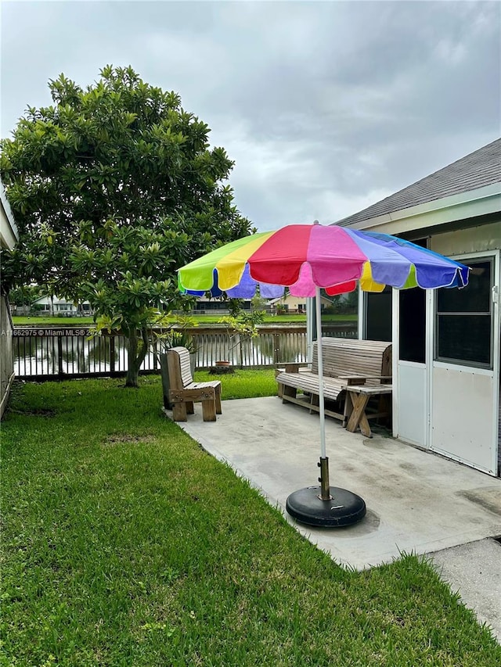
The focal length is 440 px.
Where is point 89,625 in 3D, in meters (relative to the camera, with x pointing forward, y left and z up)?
(1.99, 0.73, -1.33)

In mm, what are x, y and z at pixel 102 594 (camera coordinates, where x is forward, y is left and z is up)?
(2199, 744, -1318)

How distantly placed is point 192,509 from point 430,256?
239cm

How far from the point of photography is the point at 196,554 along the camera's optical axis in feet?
8.32

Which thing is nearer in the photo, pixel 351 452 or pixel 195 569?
pixel 195 569

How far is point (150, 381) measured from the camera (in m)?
8.63

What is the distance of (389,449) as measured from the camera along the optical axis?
4598 mm

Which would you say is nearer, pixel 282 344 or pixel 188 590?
pixel 188 590

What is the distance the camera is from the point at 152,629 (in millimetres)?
1947

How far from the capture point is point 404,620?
6.61ft

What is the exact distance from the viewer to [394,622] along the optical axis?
2.00 meters

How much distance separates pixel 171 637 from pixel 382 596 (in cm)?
104

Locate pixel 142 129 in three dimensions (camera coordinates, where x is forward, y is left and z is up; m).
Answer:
(6.37, 1.57, 2.98)

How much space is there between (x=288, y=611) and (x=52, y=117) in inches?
270

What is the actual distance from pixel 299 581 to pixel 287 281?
159cm

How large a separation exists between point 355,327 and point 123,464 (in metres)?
4.32

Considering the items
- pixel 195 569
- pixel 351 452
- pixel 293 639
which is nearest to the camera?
pixel 293 639

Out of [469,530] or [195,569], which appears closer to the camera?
[195,569]

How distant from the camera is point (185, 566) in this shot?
2.43 metres

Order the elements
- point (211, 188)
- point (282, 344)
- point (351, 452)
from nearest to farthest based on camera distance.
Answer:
point (351, 452)
point (211, 188)
point (282, 344)

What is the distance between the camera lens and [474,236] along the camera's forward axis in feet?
12.7

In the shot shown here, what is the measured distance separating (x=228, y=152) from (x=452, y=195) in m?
4.60

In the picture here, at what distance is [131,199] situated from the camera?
6.75m
